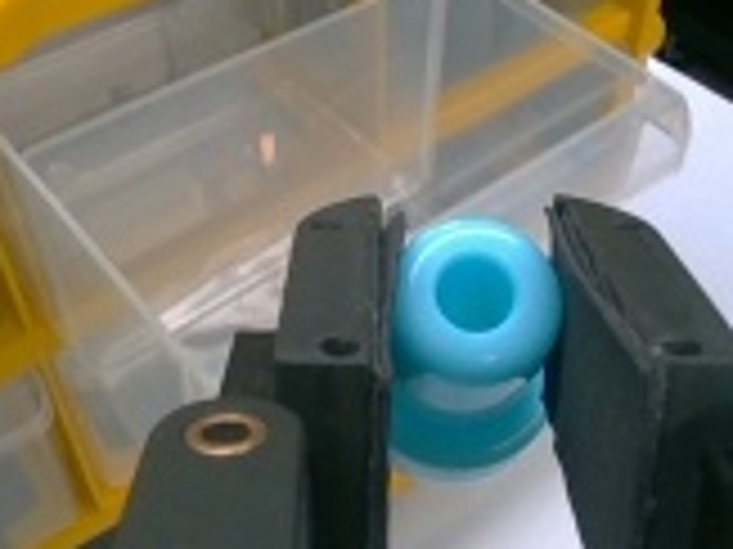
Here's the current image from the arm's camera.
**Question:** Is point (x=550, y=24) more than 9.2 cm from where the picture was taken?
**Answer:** yep

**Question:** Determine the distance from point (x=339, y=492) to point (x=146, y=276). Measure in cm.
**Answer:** 16.9

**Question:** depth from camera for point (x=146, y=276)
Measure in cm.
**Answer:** 24.0

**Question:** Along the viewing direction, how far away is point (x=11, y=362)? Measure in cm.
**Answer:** 25.6

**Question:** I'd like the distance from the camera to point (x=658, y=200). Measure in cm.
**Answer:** 59.7

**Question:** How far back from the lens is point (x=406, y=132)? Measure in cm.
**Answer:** 26.7

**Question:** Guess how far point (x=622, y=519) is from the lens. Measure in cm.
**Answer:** 8.1

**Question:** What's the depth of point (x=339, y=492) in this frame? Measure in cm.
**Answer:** 7.9

